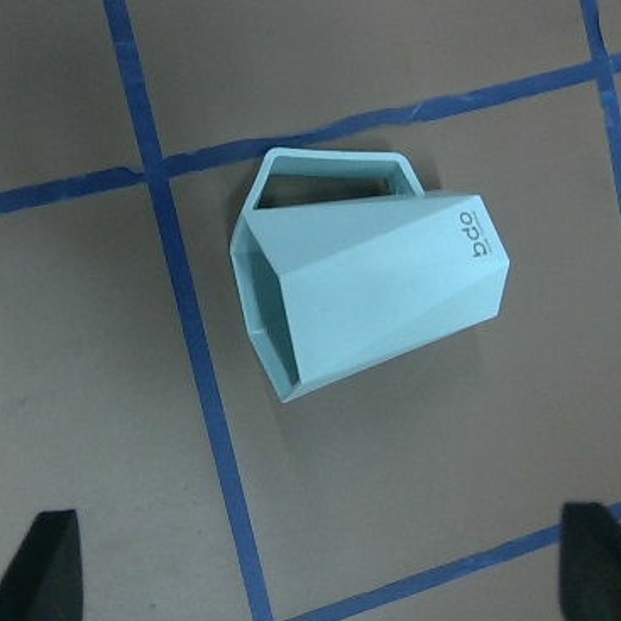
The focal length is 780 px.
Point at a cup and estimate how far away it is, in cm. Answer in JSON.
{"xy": [371, 296], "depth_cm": 31.6}
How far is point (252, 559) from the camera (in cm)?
39.1
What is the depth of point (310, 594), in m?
0.399
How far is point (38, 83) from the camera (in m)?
0.356
